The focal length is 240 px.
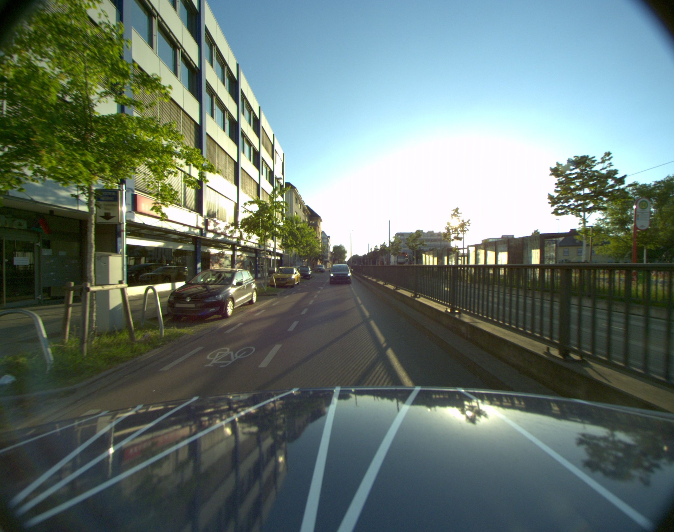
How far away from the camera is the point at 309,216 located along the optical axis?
64372mm

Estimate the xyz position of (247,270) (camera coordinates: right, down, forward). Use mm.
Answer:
(-8610, 130, 22388)

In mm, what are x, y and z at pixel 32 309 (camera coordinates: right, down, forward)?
(-10039, 1334, 7770)

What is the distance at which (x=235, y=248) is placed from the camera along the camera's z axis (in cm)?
1949

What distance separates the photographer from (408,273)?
8153 mm

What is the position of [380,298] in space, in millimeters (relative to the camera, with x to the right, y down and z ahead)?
(1862, 1321, 10390)

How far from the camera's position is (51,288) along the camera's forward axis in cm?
826

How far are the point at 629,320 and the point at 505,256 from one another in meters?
9.87

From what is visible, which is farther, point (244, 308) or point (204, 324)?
point (244, 308)

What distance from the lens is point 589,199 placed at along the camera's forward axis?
8.39 meters

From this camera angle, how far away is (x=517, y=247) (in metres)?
14.3

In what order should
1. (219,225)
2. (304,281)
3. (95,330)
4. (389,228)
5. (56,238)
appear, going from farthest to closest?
(389,228) > (304,281) > (219,225) > (56,238) > (95,330)

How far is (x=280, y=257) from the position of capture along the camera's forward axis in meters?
34.5

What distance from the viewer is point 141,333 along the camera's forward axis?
528 cm

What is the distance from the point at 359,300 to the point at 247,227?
283 inches

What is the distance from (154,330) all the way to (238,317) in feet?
7.78

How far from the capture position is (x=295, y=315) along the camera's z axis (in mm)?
8029

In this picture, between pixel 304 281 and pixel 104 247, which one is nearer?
pixel 104 247

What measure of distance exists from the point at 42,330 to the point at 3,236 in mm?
4235

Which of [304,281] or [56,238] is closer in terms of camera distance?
[56,238]

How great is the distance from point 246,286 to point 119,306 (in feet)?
15.3

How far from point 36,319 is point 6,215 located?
13.7ft

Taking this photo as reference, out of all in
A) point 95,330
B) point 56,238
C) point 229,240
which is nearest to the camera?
point 95,330
